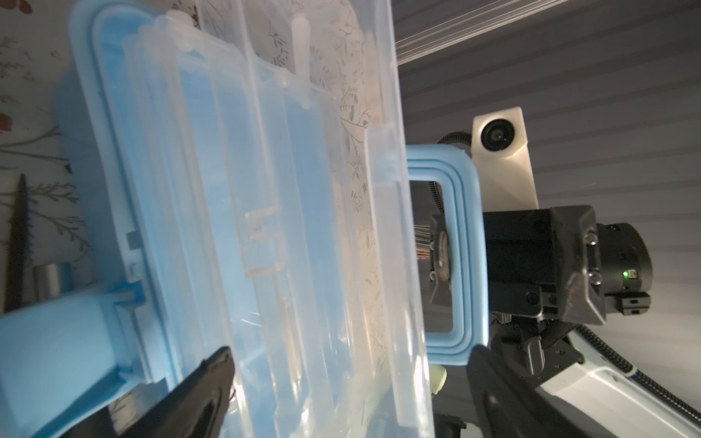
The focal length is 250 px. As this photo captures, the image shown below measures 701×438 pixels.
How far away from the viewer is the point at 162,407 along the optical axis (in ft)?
0.21

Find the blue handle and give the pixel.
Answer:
[468,212]

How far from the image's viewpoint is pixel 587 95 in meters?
0.50

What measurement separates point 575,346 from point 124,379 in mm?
364

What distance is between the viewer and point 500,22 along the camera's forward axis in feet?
1.84

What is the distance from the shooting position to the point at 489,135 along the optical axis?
18.9cm

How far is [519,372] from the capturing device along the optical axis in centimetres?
24.0

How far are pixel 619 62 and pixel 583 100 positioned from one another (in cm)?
7.6

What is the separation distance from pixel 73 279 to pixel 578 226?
11.20 inches

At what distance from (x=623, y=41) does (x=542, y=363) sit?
616 mm

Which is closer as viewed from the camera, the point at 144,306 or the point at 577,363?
the point at 144,306

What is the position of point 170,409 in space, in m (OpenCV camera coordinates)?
(-0.048, 0.047, 0.065)

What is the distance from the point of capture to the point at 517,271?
0.572 ft

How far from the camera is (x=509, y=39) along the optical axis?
1.840 ft

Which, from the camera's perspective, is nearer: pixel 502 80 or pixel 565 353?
pixel 565 353

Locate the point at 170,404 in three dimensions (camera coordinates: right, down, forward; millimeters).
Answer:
(-49, 47, 66)

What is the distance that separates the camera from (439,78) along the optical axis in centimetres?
64.0

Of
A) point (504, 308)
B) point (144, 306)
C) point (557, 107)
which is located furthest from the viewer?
point (557, 107)
